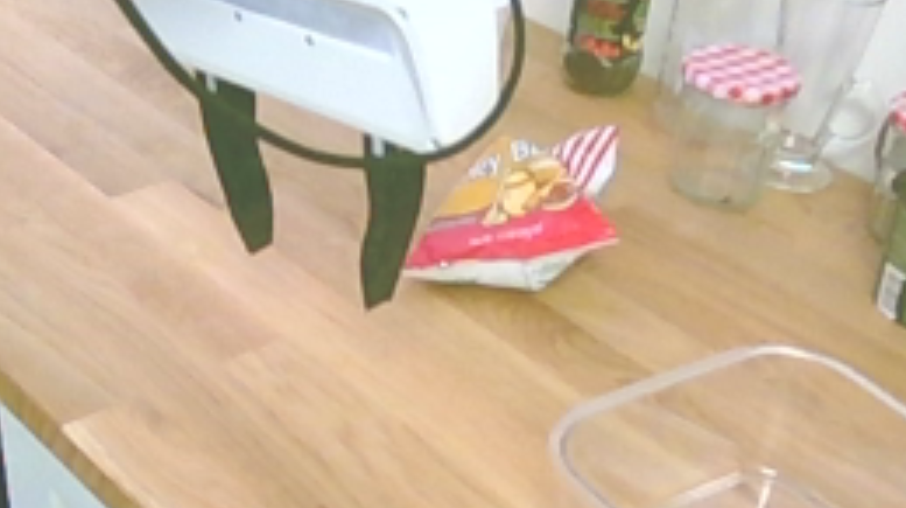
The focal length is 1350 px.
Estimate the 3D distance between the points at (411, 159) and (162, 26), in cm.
14.5
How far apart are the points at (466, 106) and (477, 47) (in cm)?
2.4
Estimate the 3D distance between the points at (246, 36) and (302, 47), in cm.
3.6
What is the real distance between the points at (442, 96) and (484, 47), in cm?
3.0
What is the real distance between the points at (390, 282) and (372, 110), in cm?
9.8
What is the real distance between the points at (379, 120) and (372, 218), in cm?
5.7
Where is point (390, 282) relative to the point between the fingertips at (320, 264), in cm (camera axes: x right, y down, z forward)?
3.7, 1.3, -3.2
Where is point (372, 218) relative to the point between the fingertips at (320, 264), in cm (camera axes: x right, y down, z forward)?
3.0, -1.4, -6.0
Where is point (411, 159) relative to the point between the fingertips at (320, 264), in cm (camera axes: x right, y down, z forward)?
4.9, -3.8, -7.6
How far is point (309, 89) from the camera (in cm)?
60.4
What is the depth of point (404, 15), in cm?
53.8
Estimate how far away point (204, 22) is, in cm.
62.9
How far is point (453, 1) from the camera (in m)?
0.542
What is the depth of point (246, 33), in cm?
61.4
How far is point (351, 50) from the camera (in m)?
0.576
